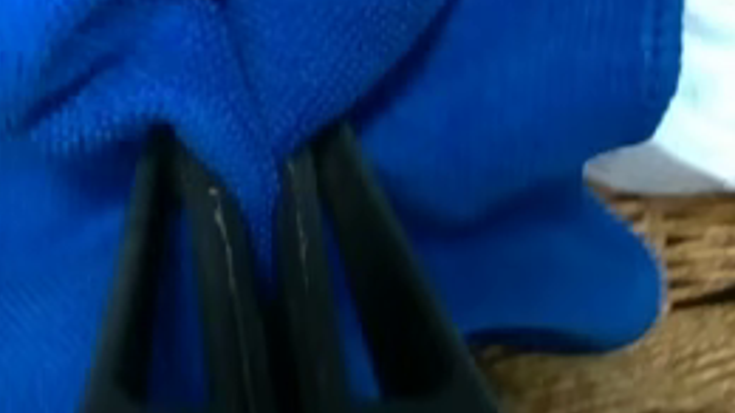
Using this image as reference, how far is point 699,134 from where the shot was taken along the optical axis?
0.603ft

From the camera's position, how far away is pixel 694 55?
0.626 ft

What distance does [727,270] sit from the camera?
231 mm

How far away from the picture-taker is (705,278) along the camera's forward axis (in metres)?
0.229

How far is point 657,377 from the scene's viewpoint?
18.6 centimetres

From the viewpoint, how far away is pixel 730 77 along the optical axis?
191 millimetres

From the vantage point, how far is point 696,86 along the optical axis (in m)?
0.189
